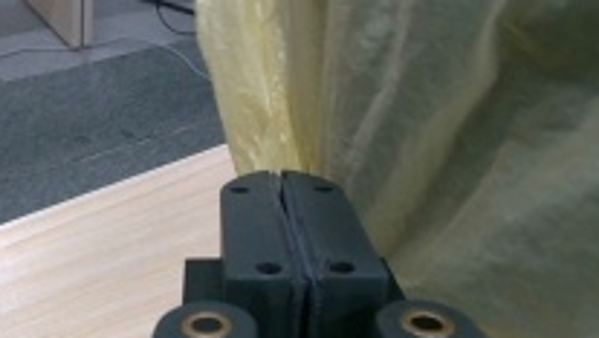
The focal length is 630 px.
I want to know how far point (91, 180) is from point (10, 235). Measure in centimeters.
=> 99.9
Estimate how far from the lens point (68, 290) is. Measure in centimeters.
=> 31.2
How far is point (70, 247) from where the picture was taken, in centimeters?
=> 33.4
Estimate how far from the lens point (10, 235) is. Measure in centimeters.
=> 33.0
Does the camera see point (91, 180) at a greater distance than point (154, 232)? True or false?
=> true
